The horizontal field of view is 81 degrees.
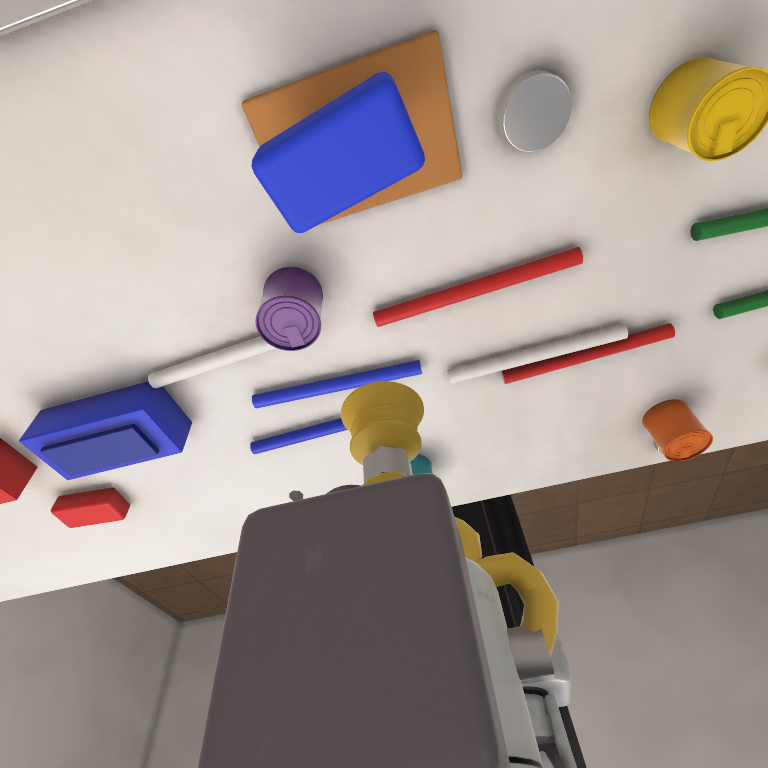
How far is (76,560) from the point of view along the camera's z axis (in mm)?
789

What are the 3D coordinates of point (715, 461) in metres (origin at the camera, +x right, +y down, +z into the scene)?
(1.608, 0.376, 2.186)

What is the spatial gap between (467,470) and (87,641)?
2540 millimetres

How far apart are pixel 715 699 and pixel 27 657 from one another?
3.041 m

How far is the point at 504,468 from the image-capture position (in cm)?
70.1

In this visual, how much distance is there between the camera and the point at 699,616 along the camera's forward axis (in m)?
2.244

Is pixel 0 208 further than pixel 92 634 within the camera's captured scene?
No

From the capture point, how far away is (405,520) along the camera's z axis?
6.1 centimetres

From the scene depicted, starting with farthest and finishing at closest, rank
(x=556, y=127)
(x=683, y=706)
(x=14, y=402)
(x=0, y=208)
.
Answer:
(x=683, y=706) > (x=14, y=402) > (x=0, y=208) > (x=556, y=127)

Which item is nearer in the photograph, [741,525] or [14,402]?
[14,402]

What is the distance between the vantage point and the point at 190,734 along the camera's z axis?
246.1 centimetres

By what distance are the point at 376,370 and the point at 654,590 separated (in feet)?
8.460

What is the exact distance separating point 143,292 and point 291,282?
161mm

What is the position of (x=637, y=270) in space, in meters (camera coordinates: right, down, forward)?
(0.273, -0.122, 0.485)

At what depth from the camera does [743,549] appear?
2.405 m

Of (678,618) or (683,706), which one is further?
(678,618)

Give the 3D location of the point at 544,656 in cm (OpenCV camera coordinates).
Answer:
(2.8, 4.7, 7.7)

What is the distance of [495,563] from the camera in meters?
0.091

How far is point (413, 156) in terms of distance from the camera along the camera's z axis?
304 mm

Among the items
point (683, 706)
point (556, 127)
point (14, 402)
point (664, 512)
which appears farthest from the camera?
point (664, 512)

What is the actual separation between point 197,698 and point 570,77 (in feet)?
10.699

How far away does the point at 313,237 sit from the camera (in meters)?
0.436

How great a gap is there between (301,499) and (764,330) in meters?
0.687
